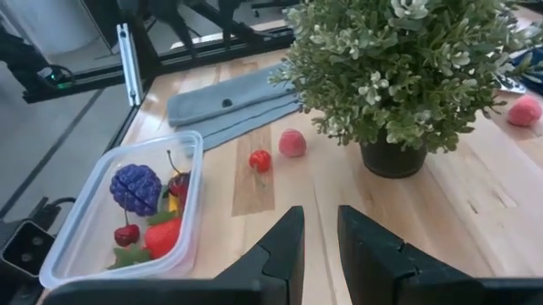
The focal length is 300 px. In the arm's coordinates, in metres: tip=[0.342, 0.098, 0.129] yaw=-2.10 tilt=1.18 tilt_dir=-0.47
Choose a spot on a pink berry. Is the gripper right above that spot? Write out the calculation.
Pink berry: at (523, 111)
Spot straight below the gripper: below the image
Error right in the image ~ 0.226 m
Error up in the image ~ 0.208 m
Image right, in the arm's axes = (cos(yaw), sin(yaw)) = (cos(-2.10), sin(-2.10)) = (-0.505, -0.863)
Image up, in the arm's axes = (-sin(yaw), cos(yaw)) = (0.863, -0.505)
Move = error right * image right + error up * image up = 0.226 * (-0.505, -0.863) + 0.208 * (0.863, -0.505) = (0.065, -0.300) m
Goal = tip + move = (0.342, 0.098) + (0.065, -0.300) = (0.407, -0.202) m
Length of the move = sqrt(0.065**2 + (-0.300)**2) = 0.307 m
Lined up (within 0.02 m)? 0.307 >= 0.02, so no
